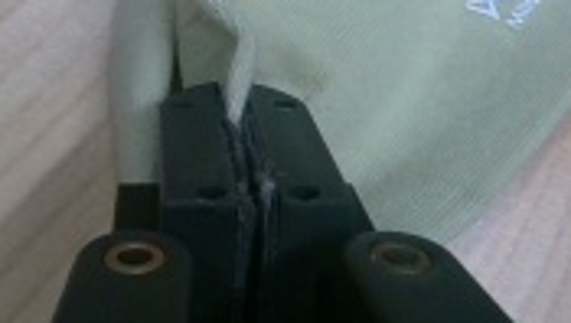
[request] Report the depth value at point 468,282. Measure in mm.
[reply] 73 mm or so.
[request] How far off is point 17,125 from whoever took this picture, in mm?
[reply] It's about 108 mm away.
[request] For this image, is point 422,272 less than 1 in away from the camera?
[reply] no
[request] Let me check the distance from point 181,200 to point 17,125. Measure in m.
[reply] Best guess: 0.046 m.
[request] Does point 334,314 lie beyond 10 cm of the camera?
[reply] no
